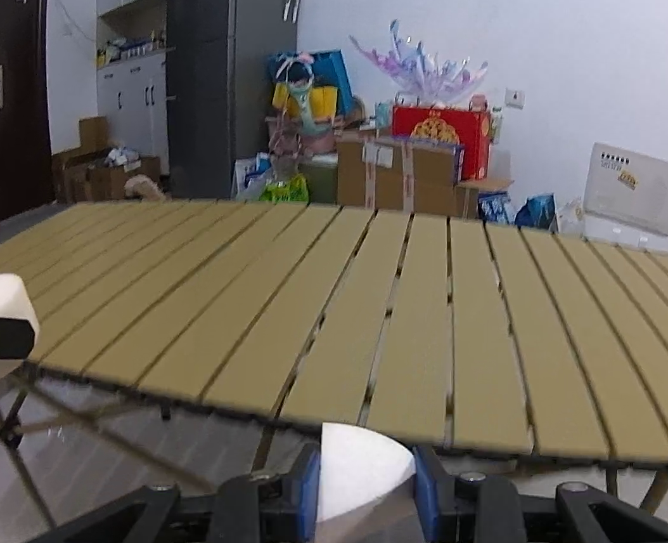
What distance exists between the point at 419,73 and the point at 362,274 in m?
1.867

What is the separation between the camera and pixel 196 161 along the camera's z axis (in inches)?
97.46

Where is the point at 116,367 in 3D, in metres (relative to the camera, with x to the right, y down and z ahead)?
(-0.185, 0.075, 0.364)

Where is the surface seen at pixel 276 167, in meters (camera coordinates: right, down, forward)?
(-0.296, -0.533, 2.350)

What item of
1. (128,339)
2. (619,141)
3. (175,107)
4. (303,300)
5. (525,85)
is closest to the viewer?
(128,339)

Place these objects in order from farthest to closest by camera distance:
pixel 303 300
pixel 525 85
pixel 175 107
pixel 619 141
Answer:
pixel 175 107 > pixel 525 85 > pixel 619 141 > pixel 303 300

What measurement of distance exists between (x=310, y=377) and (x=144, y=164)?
2982 millimetres

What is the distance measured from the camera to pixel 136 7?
9.384 ft

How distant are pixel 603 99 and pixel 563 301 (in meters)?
1.760

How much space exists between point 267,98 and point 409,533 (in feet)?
7.405

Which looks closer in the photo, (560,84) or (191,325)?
(191,325)

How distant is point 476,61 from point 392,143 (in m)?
0.753

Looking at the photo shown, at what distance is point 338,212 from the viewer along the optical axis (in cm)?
79.1

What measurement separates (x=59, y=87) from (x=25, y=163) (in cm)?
62.2

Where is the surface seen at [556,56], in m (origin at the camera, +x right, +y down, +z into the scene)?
(0.967, -1.011, 1.805)

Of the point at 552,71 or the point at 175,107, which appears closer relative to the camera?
the point at 552,71

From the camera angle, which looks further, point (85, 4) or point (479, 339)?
point (85, 4)

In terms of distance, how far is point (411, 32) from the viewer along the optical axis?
2149mm

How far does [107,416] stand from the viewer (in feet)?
1.503

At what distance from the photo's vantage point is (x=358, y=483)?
0.121 m

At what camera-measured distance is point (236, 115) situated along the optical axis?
227.7 cm

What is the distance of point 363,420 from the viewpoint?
0.313 meters

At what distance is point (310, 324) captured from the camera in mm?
433
